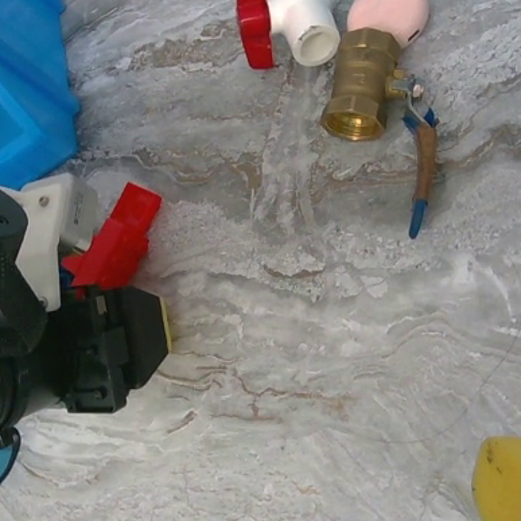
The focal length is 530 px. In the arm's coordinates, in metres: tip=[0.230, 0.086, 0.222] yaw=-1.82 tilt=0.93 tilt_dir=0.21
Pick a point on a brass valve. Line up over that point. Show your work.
Brass valve: pixel (361, 105)
Spot straight below the gripper: (432, 461)
Error right in the picture ≈ -0.002 m
Error up in the picture ≈ 0.189 m
Picture right, in the arm's axes = (cos(yaw), sin(yaw)) = (cos(-1.82), sin(-1.82)) = (-0.247, -0.969)
Picture up, in the arm's axes = (-sin(yaw), cos(yaw)) = (0.969, -0.247)
Move = error right × picture right + error up × picture up = -0.002 × (-0.247, -0.969) + 0.189 × (0.969, -0.247) = (0.184, -0.045) m
New position = tip + move = (0.230, 0.086) + (0.184, -0.045) = (0.414, 0.041) m
Length of the move = √(0.184² + (-0.045)²) = 0.189 m
Lined up before the move (within 0.02 m)? 0.189 ≥ 0.02, so no
